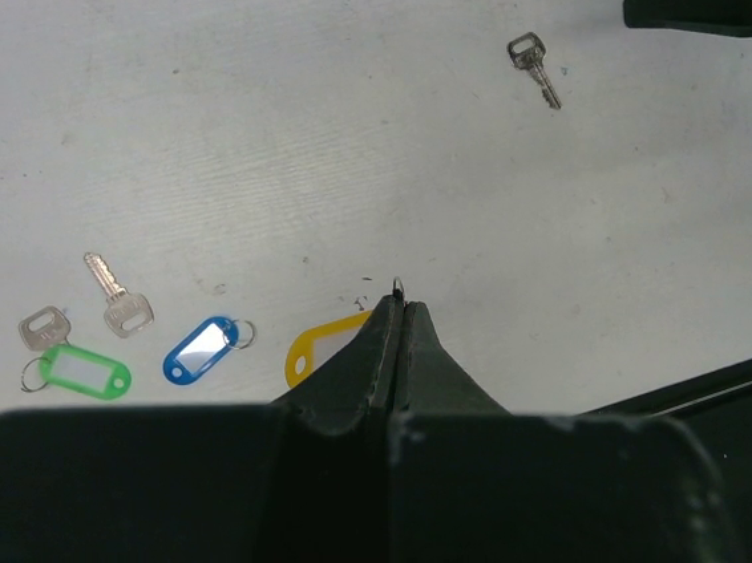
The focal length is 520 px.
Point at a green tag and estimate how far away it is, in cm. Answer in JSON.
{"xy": [69, 367], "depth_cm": 29.3}
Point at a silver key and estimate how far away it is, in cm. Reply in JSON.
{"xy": [526, 59], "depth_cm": 33.5}
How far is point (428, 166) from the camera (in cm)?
32.6
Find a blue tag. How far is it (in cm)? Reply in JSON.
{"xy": [214, 337], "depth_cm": 30.6}
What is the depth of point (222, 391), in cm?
30.7
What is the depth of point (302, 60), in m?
0.314
